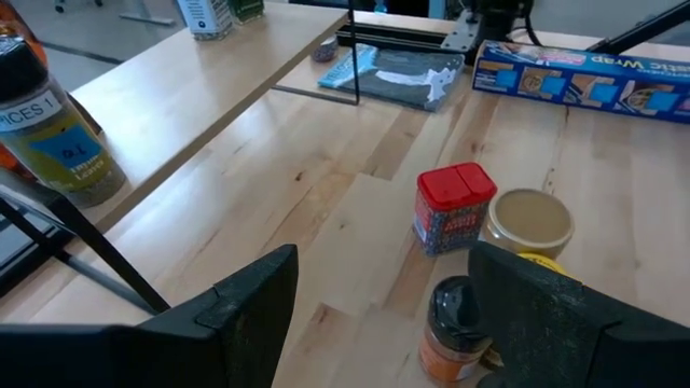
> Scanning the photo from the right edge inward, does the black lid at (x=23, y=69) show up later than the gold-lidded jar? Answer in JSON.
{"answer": "yes"}
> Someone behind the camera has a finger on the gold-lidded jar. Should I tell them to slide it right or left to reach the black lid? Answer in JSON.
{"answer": "left"}
